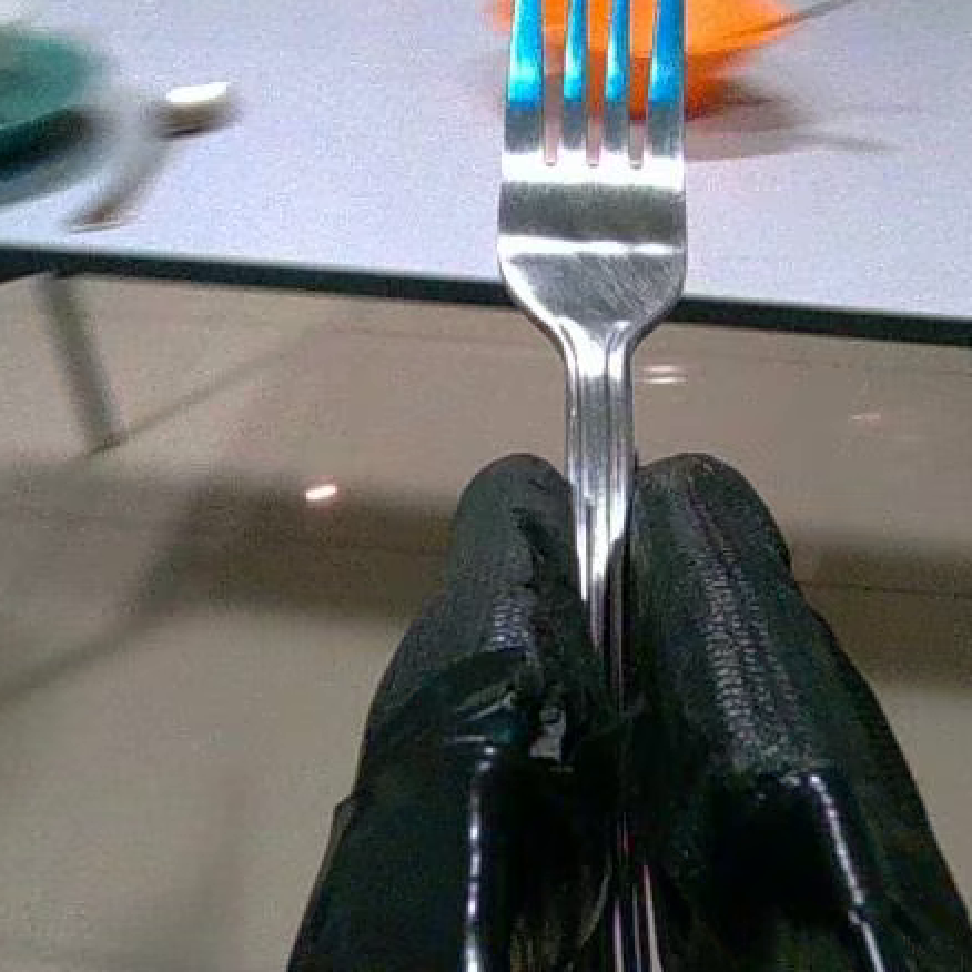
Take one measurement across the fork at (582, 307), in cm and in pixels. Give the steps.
True size ≈ 2.0 cm
Endpoints: (520, 307), (671, 307)
Size in pixels = 671 - 520 = 151 px
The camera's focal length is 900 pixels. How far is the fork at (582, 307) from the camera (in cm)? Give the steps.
Depth = focal length × true size / size in pixels = 900 × 2.0 / 151 = 11.9 cm
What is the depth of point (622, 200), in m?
0.12
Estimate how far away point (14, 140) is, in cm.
45.7
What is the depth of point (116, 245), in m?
0.40
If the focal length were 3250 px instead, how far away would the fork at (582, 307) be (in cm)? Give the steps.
Depth = focal length × true size / size in pixels = 3250 × 2.0 / 151 = 43.0 cm
